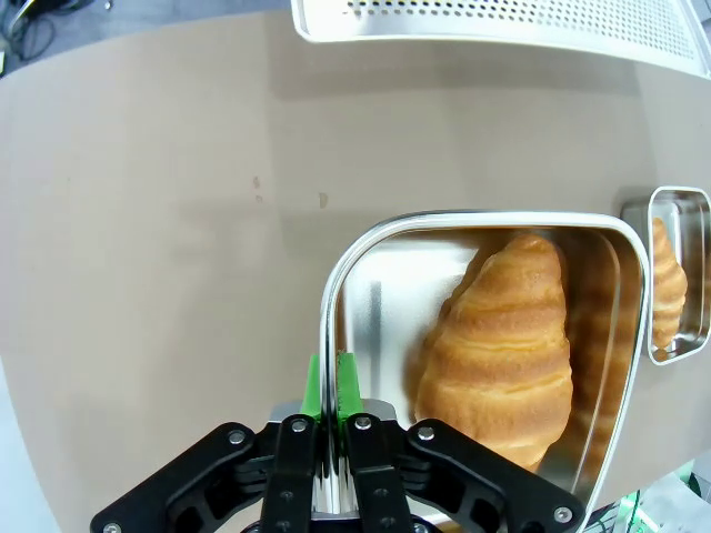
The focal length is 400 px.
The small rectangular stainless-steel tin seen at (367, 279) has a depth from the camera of 0.174 m.
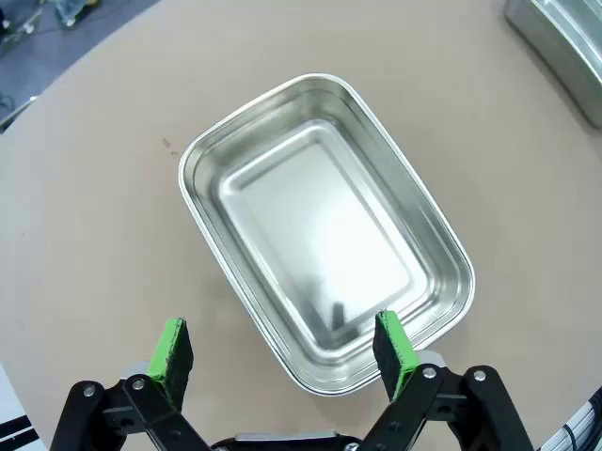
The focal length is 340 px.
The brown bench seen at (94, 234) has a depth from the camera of 0.265 m.
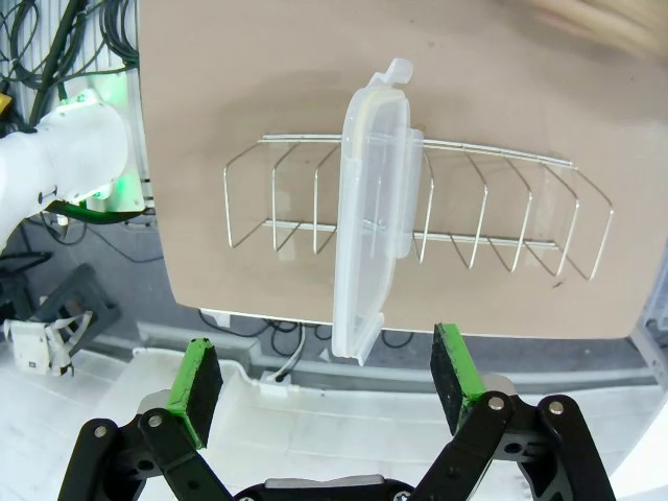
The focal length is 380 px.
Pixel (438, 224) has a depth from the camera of 0.363 m.
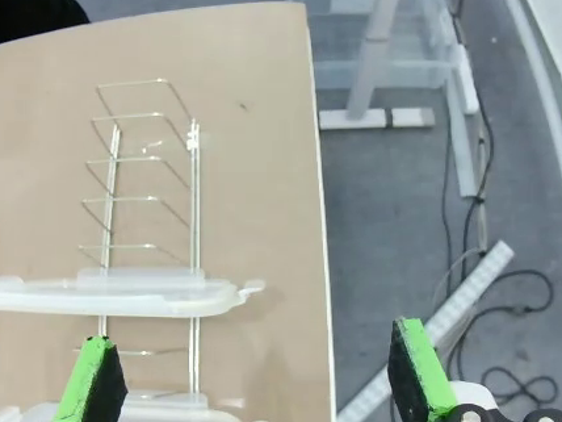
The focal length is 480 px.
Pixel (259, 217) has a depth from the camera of 0.475 m.
